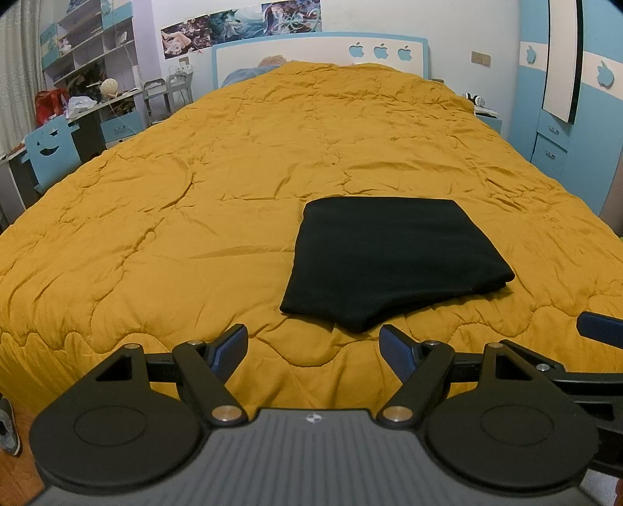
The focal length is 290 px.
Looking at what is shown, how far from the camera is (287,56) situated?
1.71m

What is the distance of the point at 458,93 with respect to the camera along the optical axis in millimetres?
1763

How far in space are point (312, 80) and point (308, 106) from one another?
36.7 cm

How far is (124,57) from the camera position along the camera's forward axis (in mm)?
1536

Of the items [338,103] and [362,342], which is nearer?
[362,342]

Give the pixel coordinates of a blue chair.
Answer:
(51, 152)

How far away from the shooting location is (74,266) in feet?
1.07

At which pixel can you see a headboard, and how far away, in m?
(319, 55), 1.689 m

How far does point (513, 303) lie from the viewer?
256mm

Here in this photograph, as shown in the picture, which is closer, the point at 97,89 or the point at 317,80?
the point at 317,80

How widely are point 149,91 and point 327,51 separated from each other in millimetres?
1288

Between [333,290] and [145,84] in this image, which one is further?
[145,84]

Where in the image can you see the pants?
(393, 261)

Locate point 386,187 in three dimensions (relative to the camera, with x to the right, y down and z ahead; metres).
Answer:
(0.143, -0.135, 0.527)

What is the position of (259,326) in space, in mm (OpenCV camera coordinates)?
(-46, 62, 255)

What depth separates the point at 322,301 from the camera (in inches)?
10.47

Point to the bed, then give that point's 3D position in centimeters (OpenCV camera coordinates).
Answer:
(195,195), at (-23.9, -13.0, 55.8)

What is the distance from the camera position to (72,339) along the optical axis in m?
0.23

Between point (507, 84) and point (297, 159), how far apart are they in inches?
86.79

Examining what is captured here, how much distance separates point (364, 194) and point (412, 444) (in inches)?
19.50

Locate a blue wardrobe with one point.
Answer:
(584, 117)

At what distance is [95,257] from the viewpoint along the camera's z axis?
0.35 metres
